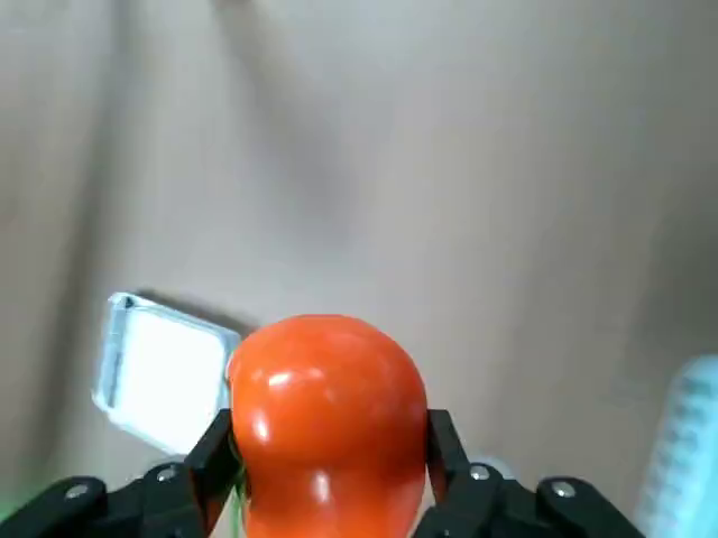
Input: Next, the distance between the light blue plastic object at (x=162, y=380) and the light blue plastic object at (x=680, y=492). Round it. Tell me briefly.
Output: Around 0.47 m.
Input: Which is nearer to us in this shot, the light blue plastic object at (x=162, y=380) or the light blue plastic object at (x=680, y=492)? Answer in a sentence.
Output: The light blue plastic object at (x=680, y=492) is closer.
